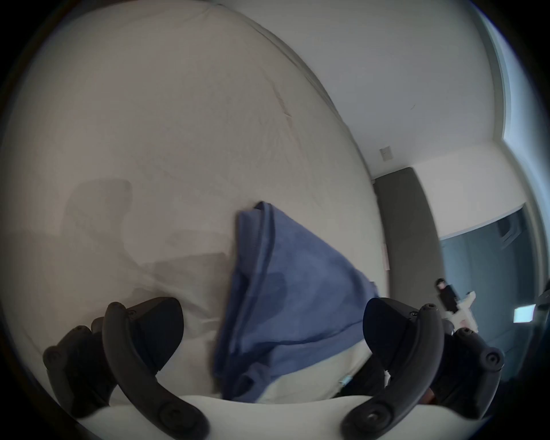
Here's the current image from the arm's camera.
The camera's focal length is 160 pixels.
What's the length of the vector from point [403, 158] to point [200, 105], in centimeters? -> 186.3 cm
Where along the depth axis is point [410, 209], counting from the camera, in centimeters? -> 113.4 cm
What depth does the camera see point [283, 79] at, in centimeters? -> 34.1 cm
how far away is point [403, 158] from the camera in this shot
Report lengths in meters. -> 1.258 m
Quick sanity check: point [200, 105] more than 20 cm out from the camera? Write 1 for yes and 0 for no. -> 0
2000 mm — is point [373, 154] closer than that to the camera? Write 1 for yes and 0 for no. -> 1
